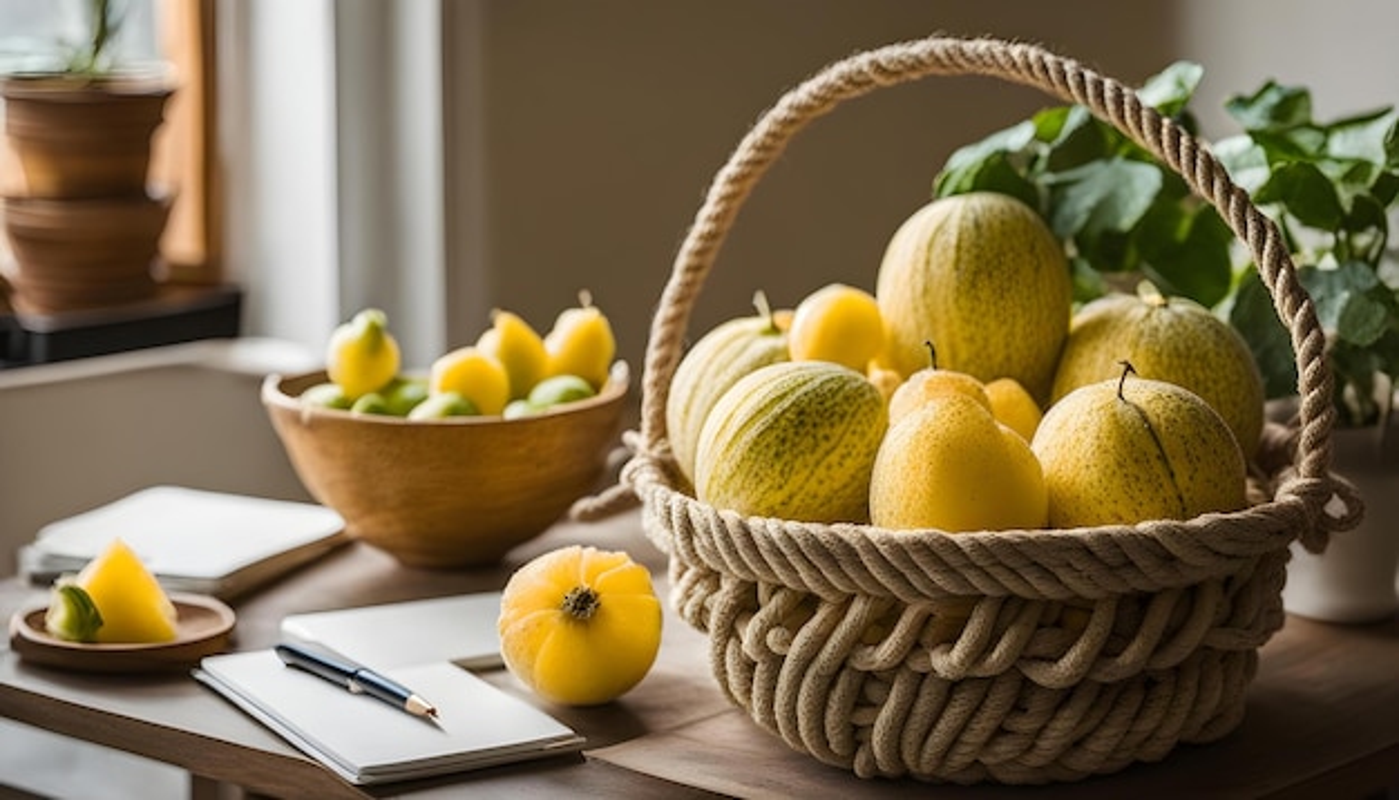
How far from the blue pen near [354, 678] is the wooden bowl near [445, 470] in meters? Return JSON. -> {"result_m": 0.32}
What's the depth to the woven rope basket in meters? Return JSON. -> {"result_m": 1.80}
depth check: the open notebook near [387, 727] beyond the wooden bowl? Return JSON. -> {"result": false}
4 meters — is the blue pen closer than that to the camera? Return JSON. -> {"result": true}
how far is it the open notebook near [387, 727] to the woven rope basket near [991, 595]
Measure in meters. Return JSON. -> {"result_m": 0.40}
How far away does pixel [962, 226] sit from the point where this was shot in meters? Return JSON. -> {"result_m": 2.11}
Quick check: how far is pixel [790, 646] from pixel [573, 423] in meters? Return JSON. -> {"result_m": 0.54}
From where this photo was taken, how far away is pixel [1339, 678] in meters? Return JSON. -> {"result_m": 2.09}
